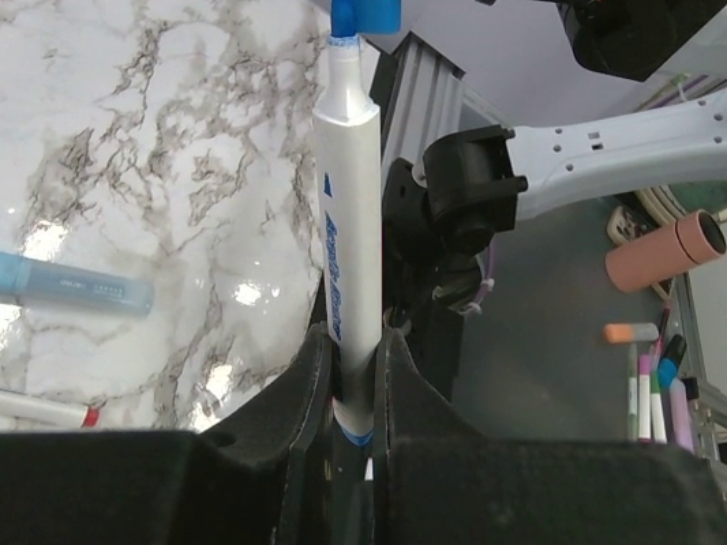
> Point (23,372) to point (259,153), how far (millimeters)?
254
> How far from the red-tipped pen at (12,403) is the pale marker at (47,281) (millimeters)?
73
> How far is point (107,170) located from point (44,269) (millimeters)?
97
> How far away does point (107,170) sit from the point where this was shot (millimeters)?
397
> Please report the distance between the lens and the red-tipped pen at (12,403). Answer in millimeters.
308
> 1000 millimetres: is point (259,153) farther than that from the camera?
No
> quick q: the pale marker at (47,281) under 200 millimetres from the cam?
No
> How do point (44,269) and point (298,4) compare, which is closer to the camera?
point (44,269)
